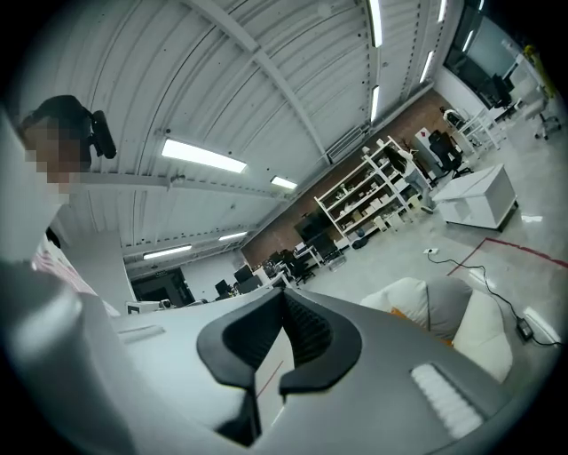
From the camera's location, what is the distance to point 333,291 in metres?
2.170

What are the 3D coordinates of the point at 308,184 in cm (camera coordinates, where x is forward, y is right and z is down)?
(470.4, 86.2, -139.8)

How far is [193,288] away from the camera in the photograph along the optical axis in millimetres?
3777

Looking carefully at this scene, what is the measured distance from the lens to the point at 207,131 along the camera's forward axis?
1.421 m

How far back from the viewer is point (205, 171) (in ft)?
6.525

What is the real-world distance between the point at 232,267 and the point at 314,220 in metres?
3.404

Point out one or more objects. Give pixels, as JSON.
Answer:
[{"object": "seat", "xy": [470, 329]}, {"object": "pillow", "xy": [410, 295]}]

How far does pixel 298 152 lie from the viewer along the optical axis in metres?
3.021

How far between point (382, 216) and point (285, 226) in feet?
10.947

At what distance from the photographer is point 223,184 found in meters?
2.523

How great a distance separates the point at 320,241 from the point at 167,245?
12.788ft

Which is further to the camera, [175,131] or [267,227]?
[267,227]

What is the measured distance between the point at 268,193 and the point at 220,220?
1622 mm

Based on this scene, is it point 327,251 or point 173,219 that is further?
point 327,251

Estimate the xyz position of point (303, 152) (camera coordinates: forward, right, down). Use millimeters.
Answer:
(3097, 461, -1756)

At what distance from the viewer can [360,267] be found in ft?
7.683

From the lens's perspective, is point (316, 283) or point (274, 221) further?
point (274, 221)

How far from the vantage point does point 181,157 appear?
3.794ft
